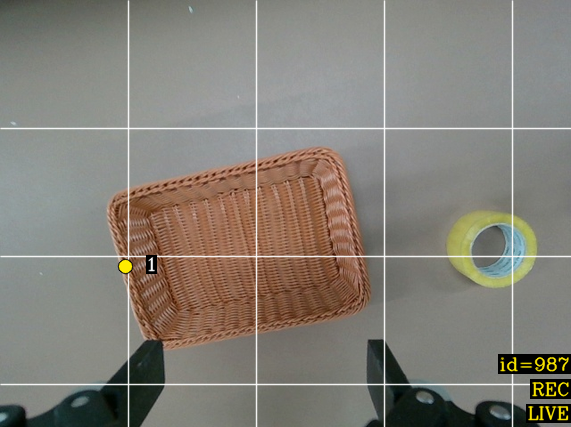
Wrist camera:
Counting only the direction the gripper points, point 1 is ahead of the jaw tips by 32.7 cm.
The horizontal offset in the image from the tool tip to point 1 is 22.4 cm left.
